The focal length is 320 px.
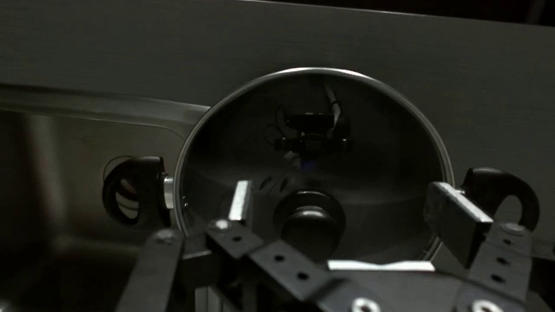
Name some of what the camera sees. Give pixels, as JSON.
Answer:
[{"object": "glass lid", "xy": [317, 169]}]

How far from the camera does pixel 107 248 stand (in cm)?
67.3

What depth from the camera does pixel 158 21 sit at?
13.54 inches

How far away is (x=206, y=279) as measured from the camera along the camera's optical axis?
0.372ft

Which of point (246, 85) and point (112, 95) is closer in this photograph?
point (246, 85)

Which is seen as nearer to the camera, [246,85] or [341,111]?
[246,85]

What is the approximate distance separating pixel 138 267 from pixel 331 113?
29.2 cm

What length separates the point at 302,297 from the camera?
77mm

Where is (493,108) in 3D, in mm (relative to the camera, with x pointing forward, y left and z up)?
(354, -238, 54)

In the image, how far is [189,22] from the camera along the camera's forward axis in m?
0.343

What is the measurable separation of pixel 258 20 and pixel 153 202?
0.214 metres

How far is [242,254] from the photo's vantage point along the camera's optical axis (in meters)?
0.097

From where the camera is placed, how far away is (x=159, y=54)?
0.357 m

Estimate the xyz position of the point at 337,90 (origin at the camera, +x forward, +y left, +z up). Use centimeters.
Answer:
(34.0, -6.3, 7.1)

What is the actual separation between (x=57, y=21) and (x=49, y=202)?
0.420 m

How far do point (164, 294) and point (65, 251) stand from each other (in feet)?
2.383

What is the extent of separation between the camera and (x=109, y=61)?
0.364 meters

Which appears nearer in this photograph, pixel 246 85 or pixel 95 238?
pixel 246 85
